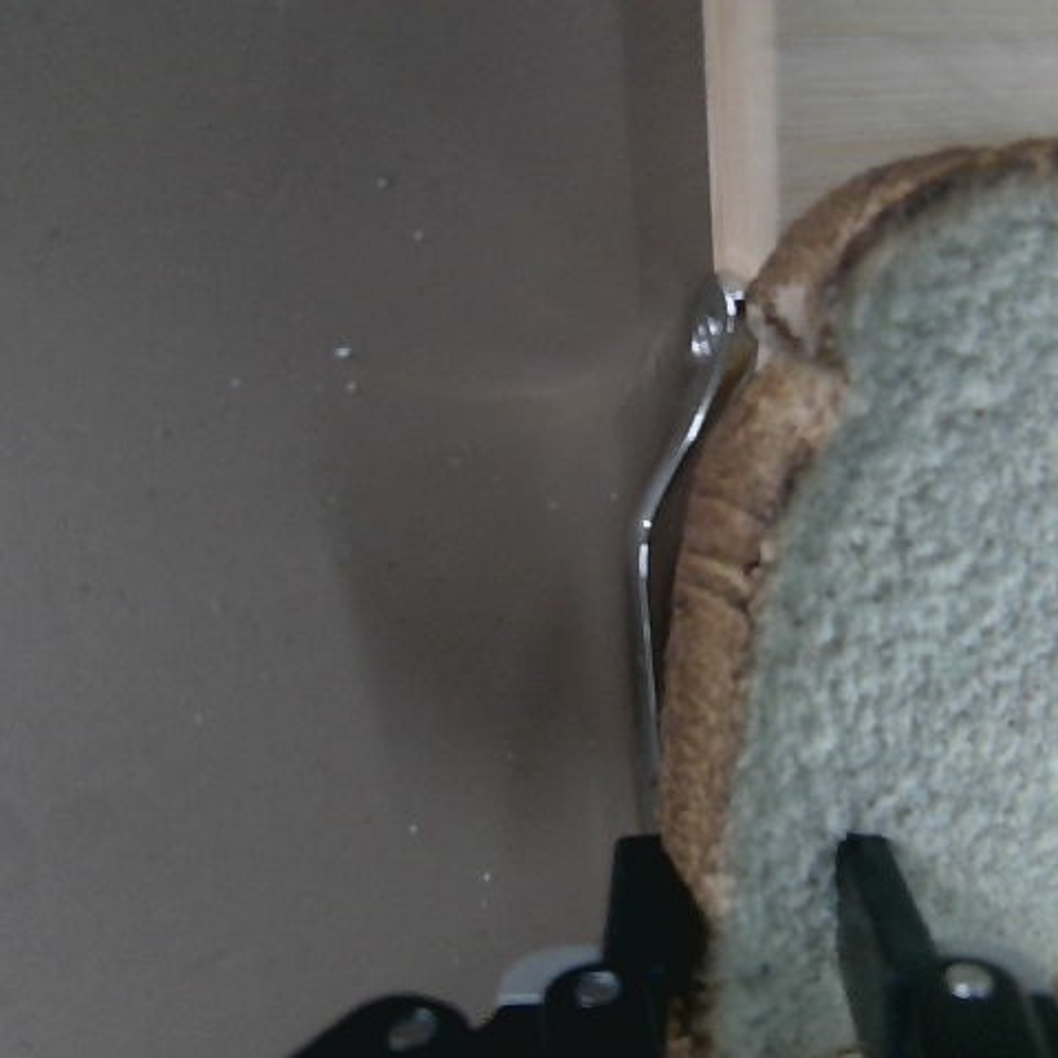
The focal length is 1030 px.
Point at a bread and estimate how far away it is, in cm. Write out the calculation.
Location: (1010, 483)
Opposite edges: (956, 939), (1044, 142)
Size in the image = sqrt((1044 - 956)^2 + (939 - 142)^2) = 802 px
True size: about 11.3 cm
Depth = focal length * true size / size in the image = 1030 * 11.3 / 802 = 14.5 cm
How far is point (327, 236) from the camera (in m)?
0.122
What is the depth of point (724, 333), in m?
0.142
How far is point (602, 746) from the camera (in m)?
0.157
